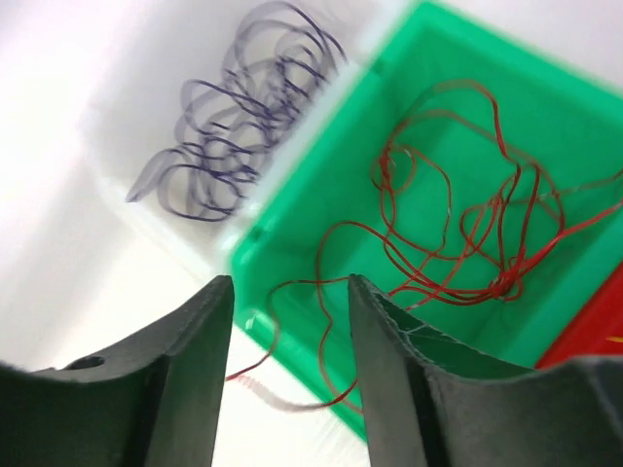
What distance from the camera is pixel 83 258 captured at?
0.310 metres

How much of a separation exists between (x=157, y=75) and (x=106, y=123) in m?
0.055

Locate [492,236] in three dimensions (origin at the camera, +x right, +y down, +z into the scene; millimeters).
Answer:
(97, 2, 230)

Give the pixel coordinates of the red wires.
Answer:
(466, 224)

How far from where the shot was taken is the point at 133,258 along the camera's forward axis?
0.296 meters

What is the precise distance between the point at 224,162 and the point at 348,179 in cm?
9.7

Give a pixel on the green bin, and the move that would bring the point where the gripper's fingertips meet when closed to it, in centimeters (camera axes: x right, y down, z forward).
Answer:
(593,117), offset (11.3, -6.1, 1.1)

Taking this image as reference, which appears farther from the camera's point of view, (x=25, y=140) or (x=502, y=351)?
(x=25, y=140)

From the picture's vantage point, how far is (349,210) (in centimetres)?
25.0

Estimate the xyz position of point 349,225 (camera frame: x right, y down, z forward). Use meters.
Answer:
(0.023, -0.005, 0.252)

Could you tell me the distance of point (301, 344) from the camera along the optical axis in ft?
0.694

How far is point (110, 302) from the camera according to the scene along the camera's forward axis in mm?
298

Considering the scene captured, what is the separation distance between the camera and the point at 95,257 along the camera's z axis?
0.306m

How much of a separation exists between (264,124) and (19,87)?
0.240 m

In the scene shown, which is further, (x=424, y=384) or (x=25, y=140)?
(x=25, y=140)

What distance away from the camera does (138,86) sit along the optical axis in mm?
308

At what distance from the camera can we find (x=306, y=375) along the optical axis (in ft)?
0.695

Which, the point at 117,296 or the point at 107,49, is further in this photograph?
the point at 107,49

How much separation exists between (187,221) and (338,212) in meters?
0.101
